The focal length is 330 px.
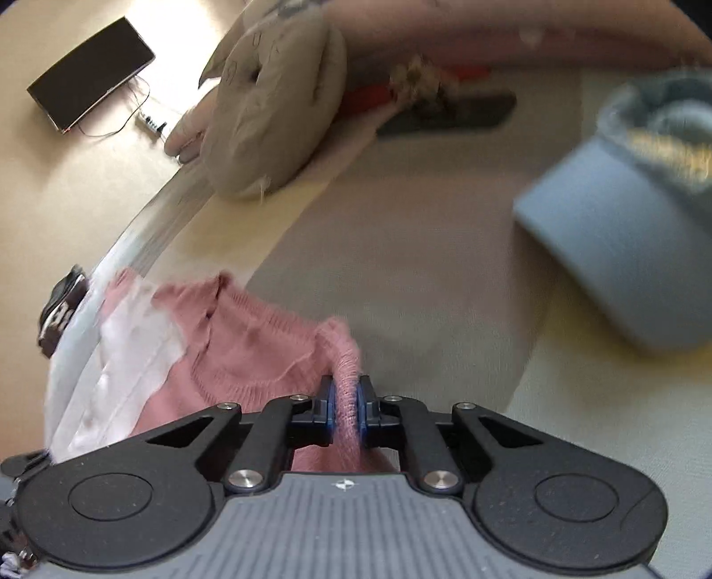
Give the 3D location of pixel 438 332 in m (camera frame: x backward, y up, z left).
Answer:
(-0.169, -0.013, -0.049)

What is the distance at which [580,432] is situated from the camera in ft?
0.339

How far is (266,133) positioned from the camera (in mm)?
362

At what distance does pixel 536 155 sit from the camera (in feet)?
0.667

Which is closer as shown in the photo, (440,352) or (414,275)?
(440,352)

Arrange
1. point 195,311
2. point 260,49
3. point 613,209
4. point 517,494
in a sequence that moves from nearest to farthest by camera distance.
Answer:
point 517,494
point 613,209
point 195,311
point 260,49

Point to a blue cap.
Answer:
(623, 254)

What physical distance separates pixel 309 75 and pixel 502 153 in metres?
0.261

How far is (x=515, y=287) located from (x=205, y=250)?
0.383 meters

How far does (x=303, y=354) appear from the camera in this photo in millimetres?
185

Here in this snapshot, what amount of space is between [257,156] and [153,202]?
3.128 ft

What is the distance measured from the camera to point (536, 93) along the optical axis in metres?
0.254

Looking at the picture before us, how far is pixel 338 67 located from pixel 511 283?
36.7 cm

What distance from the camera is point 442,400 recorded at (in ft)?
0.480

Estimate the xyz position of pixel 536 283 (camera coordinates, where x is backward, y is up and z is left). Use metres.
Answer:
(-0.152, 0.012, -0.100)

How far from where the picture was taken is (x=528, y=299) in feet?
0.493

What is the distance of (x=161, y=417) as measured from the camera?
9.67 inches

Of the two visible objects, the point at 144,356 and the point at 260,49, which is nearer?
the point at 144,356
